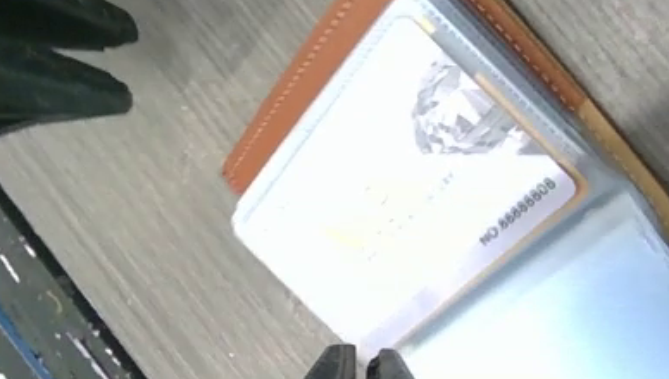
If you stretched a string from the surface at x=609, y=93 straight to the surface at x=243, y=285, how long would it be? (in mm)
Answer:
I'd say 140 millimetres.
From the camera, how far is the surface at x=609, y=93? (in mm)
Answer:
I'd say 163 millimetres.
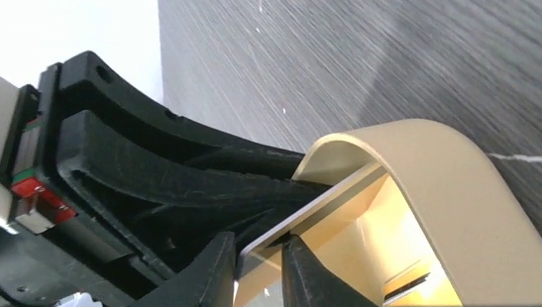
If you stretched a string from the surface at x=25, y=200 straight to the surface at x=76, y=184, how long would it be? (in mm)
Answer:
I'd say 16 millimetres.
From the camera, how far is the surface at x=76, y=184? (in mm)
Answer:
I'd say 125 millimetres.
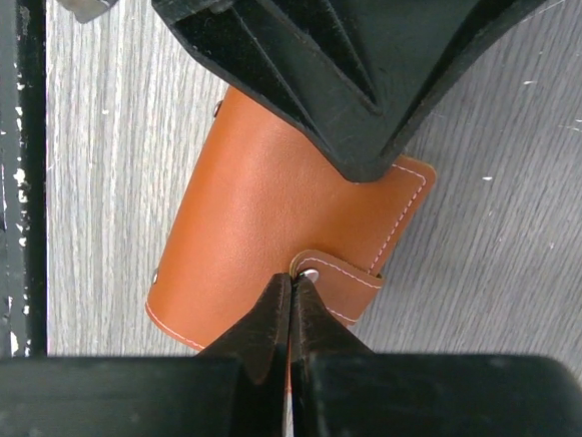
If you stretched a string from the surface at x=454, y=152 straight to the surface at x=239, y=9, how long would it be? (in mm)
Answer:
I'd say 95 millimetres.
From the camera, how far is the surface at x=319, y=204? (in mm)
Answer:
I'd say 145 millimetres.
